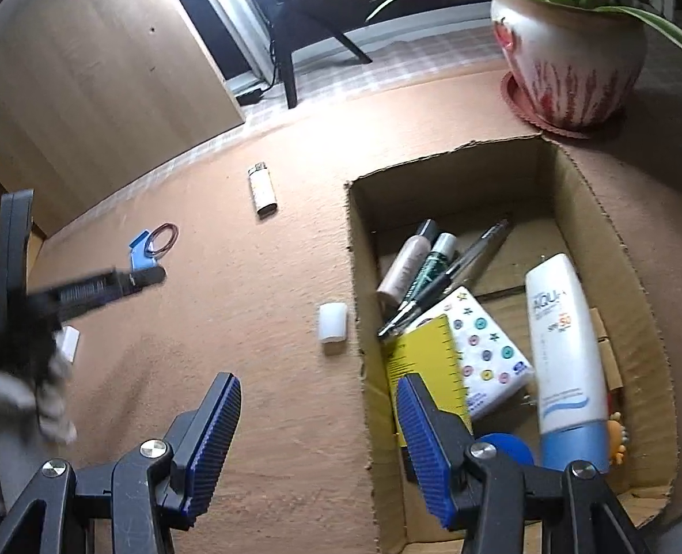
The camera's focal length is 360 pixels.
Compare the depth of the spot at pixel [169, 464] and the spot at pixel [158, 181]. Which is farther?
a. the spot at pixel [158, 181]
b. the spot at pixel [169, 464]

a.

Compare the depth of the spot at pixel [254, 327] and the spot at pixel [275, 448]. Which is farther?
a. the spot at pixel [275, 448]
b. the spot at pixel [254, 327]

b.

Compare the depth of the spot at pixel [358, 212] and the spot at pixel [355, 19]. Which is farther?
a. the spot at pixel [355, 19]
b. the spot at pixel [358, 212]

a.

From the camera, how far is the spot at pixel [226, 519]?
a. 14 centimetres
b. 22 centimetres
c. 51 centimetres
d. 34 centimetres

b.

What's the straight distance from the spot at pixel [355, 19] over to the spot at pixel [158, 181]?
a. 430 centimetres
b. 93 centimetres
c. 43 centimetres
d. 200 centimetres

c.

